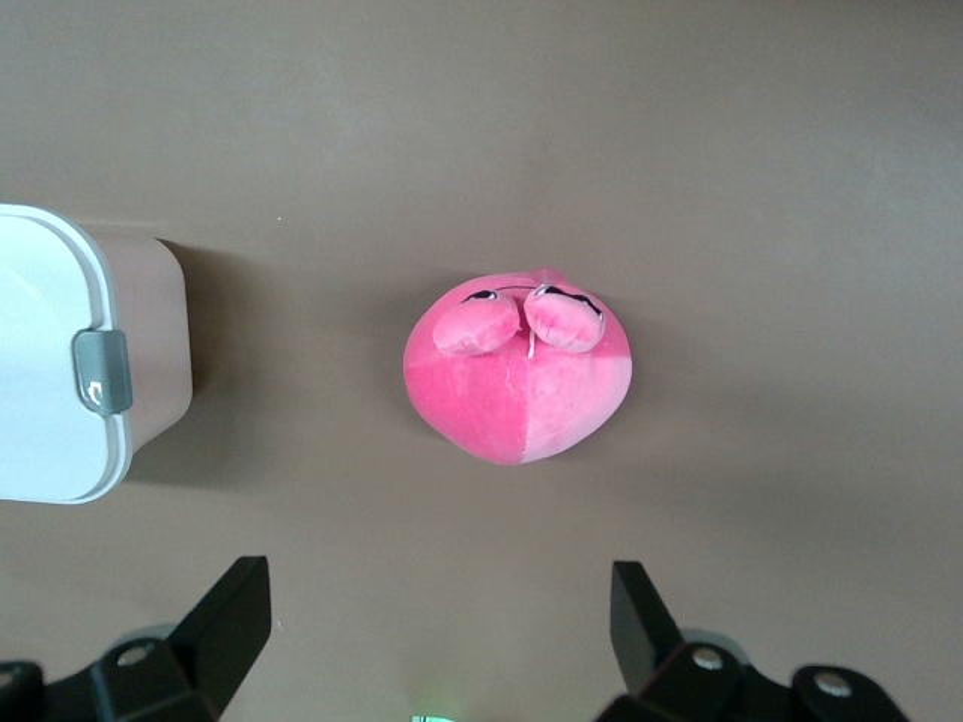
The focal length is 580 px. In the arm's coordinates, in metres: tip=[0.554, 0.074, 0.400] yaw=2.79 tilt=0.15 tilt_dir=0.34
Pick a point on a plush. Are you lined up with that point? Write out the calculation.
Plush: at (516, 360)
Where the gripper would land: (508, 370)
Error right in the picture ~ 0.007 m
Error up in the picture ~ 0.008 m
Picture right, in the arm's axes = (cos(yaw), sin(yaw)) = (cos(2.79), sin(2.79)) = (-0.939, 0.344)
Picture up, in the arm's axes = (-sin(yaw), cos(yaw)) = (-0.344, -0.939)
Move = error right * picture right + error up * picture up = 0.007 * (-0.939, 0.344) + 0.008 * (-0.344, -0.939) = (-0.009, -0.005) m
Goal = tip + move = (0.554, 0.074) + (-0.009, -0.005) = (0.545, 0.069) m
Length of the move = sqrt((-0.009)**2 + (-0.005)**2) = 0.010 m
Lined up (within 0.02 m)? 0.010 < 0.02, so yes
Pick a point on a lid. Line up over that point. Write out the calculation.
Lid: at (65, 369)
Where the gripper would land: (508, 370)
Error right in the picture ~ -0.332 m
Error up in the picture ~ 0.001 m
Picture right, in the arm's axes = (cos(yaw), sin(yaw)) = (cos(2.79), sin(2.79)) = (-0.939, 0.344)
Picture up, in the arm's axes = (-sin(yaw), cos(yaw)) = (-0.344, -0.939)
Move = error right * picture right + error up * picture up = -0.332 * (-0.939, 0.344) + 0.001 * (-0.344, -0.939) = (0.311, -0.115) m
Goal = tip + move = (0.554, 0.074) + (0.311, -0.115) = (0.865, -0.041) m
Length of the move = sqrt(0.311**2 + (-0.115)**2) = 0.332 m
Lined up before moving (within 0.02 m)? 0.332 >= 0.02, so no
